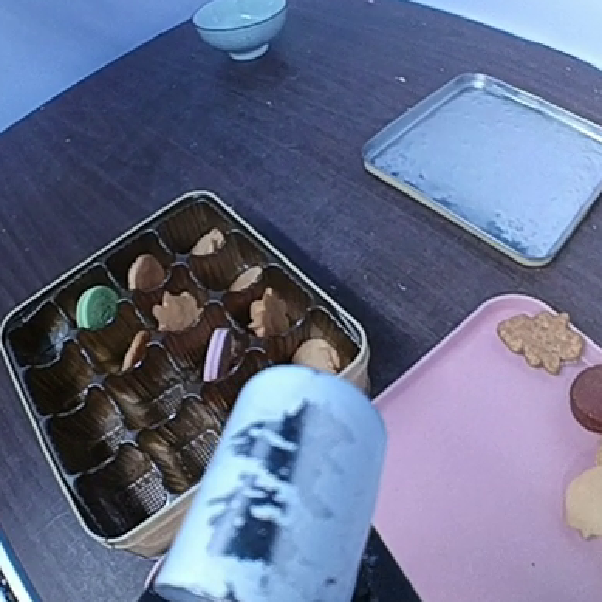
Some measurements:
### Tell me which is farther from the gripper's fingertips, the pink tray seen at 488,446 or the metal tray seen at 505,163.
metal tray

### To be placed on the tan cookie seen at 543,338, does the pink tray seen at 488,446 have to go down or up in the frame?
up

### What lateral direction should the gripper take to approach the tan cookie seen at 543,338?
right

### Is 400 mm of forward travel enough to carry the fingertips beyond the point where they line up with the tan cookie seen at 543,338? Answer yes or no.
Yes

